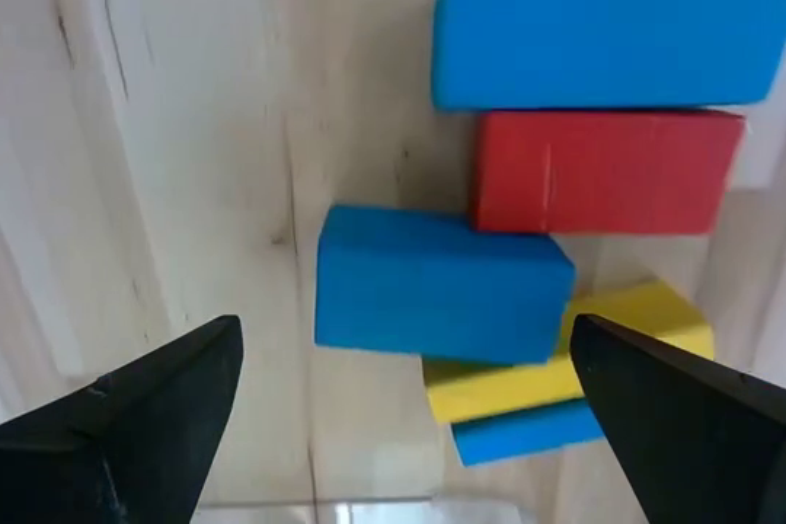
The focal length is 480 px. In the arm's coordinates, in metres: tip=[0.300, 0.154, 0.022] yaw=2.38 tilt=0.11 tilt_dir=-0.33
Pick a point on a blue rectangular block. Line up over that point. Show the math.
Blue rectangular block: pixel (536, 430)
Spot straight below the gripper: (420, 323)
Offset right in the image ≈ 0.033 m
Offset up in the image ≈ -0.036 m
Image right, in the arm's axes = (cos(yaw), sin(yaw)) = (cos(2.38), sin(2.38)) = (-0.724, 0.690)
Image up, in the arm's axes = (-sin(yaw), cos(yaw)) = (-0.690, -0.724)
Move = offset right × image right + offset up × image up = 0.033 × (-0.724, 0.690) + (-0.036) × (-0.690, -0.724) = (0.001, 0.049) m
Target = tip + move = (0.300, 0.154) + (0.001, 0.049) = (0.301, 0.203) m
Length of the move = √(0.001² + 0.049²) = 0.049 m
Lined up before moving (within 0.02 m)? 0.049 ≥ 0.02, so no
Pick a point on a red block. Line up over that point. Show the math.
Red block: pixel (587, 172)
Spot straight below the gripper: (420, 323)
Offset right in the image ≈ 0.038 m
Offset up in the image ≈ 0.034 m
Image right, in the arm's axes = (cos(yaw), sin(yaw)) = (cos(2.38), sin(2.38)) = (-0.724, 0.690)
Image up, in the arm's axes = (-sin(yaw), cos(yaw)) = (-0.690, -0.724)
Move = offset right × image right + offset up × image up = 0.038 × (-0.724, 0.690) + 0.034 × (-0.690, -0.724) = (-0.051, 0.002) m
Target = tip + move = (0.300, 0.154) + (-0.051, 0.002) = (0.249, 0.156) m
Length of the move = √((-0.051)² + 0.002²) = 0.051 m
Lined up before moving (within 0.02 m)? 0.051 ≥ 0.02, so no
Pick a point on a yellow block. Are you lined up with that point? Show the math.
Yellow block: pixel (473, 390)
Spot straight below the gripper: (420, 323)
Offset right in the image ≈ 0.015 m
Offset up in the image ≈ -0.023 m
Image right, in the arm's axes = (cos(yaw), sin(yaw)) = (cos(2.38), sin(2.38)) = (-0.724, 0.690)
Image up, in the arm's axes = (-sin(yaw), cos(yaw)) = (-0.690, -0.724)
Move = offset right × image right + offset up × image up = 0.015 × (-0.724, 0.690) + (-0.023) × (-0.690, -0.724) = (0.005, 0.027) m
Target = tip + move = (0.300, 0.154) + (0.005, 0.027) = (0.305, 0.181) m
Length of the move = √(0.005² + 0.027²) = 0.027 m
Lined up (within 0.02 m)? 0.027 ≥ 0.02, so no
